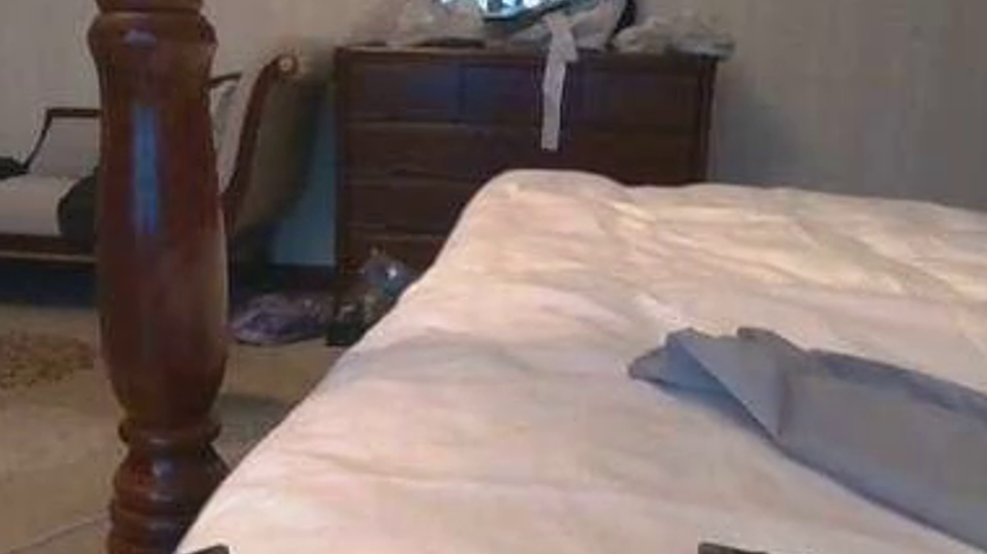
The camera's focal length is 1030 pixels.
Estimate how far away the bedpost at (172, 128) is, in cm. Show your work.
Physical size ≈ 7.8 cm
Endpoints: (100, 131), (212, 127)
Size in pixels = √((212 - 100)² + (131 - 127)²) = 112 px
Depth = focal length × physical size / size in pixels = 1030 × 7.8 / 112 = 71.7 cm
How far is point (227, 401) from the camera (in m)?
2.564
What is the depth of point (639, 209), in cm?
150.0
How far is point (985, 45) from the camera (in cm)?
338.4
